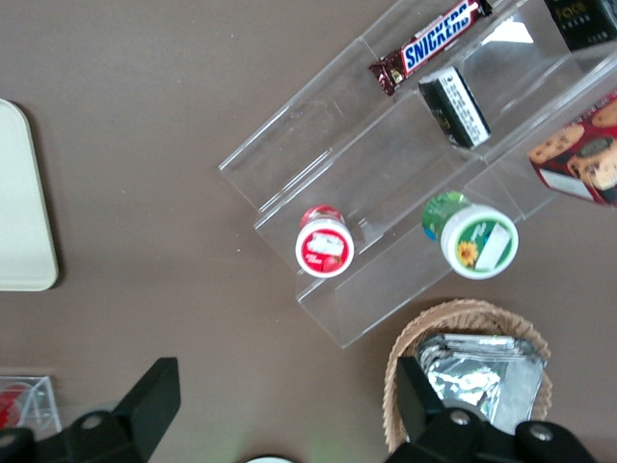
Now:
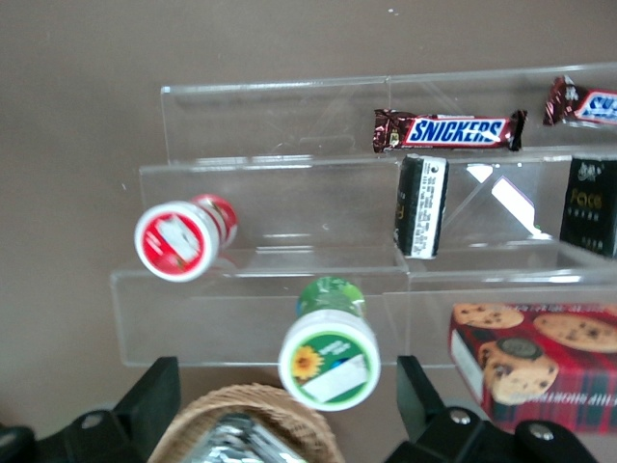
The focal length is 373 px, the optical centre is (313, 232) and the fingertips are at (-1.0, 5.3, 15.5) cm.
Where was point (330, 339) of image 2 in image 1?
[472, 228]
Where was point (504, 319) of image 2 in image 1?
[570, 137]
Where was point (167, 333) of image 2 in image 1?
[355, 310]
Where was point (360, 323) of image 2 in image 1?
[479, 207]
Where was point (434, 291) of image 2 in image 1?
[503, 156]
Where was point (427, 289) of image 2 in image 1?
[497, 158]
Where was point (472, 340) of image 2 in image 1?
[558, 165]
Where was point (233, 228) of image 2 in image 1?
[341, 218]
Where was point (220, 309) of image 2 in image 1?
[376, 271]
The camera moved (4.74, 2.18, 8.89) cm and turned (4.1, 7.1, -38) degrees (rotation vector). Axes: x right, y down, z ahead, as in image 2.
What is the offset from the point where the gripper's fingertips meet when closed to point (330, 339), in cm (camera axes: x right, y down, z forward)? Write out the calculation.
Match in image 1: (472, 228)
Lens distortion: small
With the camera's turn undone = (472, 228) rotated by (-4.1, -7.1, 38) degrees = (386, 334)
Parallax in x = 386 − 330 = 56 px
Pixels from centre = 386 − 313 = 73 px
Depth = (focal length × move right − pixels from centre × move ahead) / parallax = (373 × 4.74 − 73 × 8.89) / 56 = (1768.02 − 648.97) / 56 = 1119.05 / 56 = 20.0 cm
Right of the camera = (x − centre x) × depth / focal length = (330 − 313) × 20.0 / 373 = 0.9 cm
Down from the camera = (y − centre y) × depth / focal length = (339 − 232) × 20.0 / 373 = 5.7 cm
Offset = (right, down, depth) − fingertips = (0.9, 5.7, 20.0) − (-1.0, 5.3, 15.5) = (1.9, 0.4, 4.5) cm
Between the fingers? no
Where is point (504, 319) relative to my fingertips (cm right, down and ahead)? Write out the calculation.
Match in image 1: (570, 137)
Lens distortion: small
With the camera's turn undone = (570, 137) rotated by (-4.1, -7.1, 38) degrees = (505, 319)
Parallax in x = 505 − 504 = 1 px, too small to triangulate
Estimated depth ≈ 25.0 cm
Right of the camera ≈ 13.0 cm
Down from the camera ≈ 5.9 cm
Offset = (right, down, depth) − fingertips = (13.0, 5.9, 25.0) − (-1.0, 5.3, 15.5) = (14.0, 0.6, 9.5) cm
Between the fingers? no
